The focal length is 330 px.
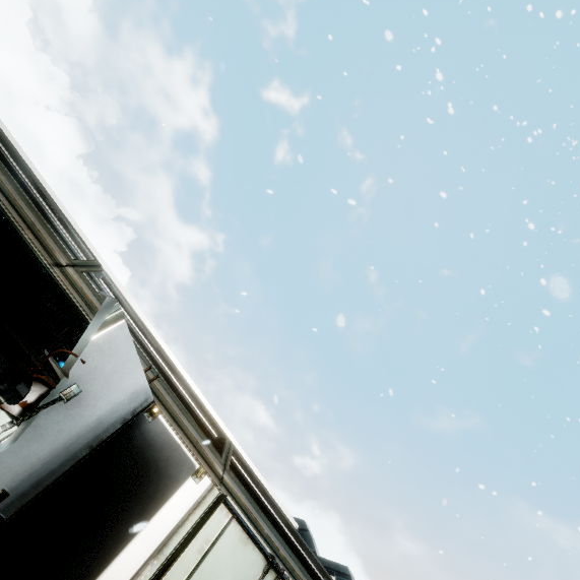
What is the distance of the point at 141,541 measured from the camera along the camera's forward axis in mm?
3464

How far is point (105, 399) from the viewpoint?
11.1 feet

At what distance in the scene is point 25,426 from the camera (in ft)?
9.23

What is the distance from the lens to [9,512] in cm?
285

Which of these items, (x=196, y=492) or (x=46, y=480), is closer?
(x=46, y=480)

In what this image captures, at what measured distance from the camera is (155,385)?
4.49 meters

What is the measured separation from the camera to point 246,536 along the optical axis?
158 inches

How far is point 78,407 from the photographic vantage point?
3.15 m

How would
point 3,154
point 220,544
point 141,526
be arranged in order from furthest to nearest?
1. point 3,154
2. point 220,544
3. point 141,526

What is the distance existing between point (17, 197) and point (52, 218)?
46.8 inches

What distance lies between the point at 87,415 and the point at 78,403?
0.67 ft

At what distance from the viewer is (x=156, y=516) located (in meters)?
3.63

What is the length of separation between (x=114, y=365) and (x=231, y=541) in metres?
2.63

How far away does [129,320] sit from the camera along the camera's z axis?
5.56m

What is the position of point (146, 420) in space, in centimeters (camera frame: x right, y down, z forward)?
(-175, 160, 392)

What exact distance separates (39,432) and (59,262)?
2225 millimetres

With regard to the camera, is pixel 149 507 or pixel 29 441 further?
pixel 149 507

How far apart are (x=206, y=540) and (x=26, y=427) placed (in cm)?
239

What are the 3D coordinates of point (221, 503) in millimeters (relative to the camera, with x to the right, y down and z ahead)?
(-854, 2688, 3980)

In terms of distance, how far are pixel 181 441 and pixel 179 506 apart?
0.72 meters

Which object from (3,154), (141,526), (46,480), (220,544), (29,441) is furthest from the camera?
(3,154)

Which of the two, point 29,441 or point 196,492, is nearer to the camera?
point 29,441

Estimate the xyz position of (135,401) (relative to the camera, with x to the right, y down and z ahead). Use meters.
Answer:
(-1.78, 1.30, 3.72)
